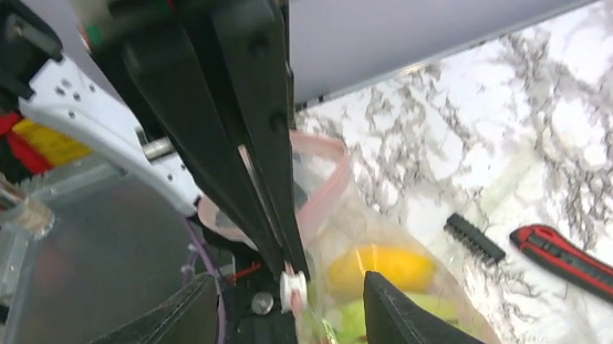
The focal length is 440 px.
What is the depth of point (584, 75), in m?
0.563
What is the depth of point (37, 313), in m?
0.694
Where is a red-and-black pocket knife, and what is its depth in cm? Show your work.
Position in the image: (586, 269)
Endpoints: (578, 286), (594, 258)
Size in the image = √((594 - 578)² + (286 - 258)²) = 32 px
Actual size ≈ 3.2 cm
Distance = focal length · actual size / size in the image = 440 · 3.2 / 32 = 44.0 cm
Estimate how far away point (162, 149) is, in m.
0.210
